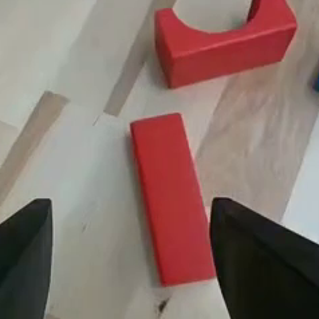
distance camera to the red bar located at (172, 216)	190 mm
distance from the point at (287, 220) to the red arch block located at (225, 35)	88 mm
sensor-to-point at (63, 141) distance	219 mm
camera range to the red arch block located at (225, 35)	206 mm
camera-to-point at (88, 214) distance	205 mm
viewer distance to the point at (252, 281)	86 mm
